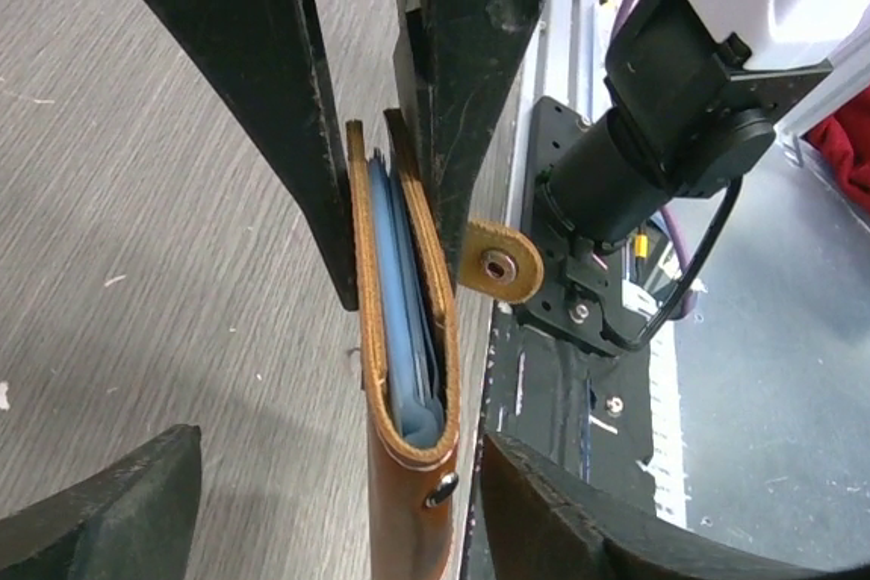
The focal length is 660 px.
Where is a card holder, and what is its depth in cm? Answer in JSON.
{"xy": [406, 303], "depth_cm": 10.6}
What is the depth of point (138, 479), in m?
0.11
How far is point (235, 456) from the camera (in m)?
0.25
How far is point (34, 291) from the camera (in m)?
0.25
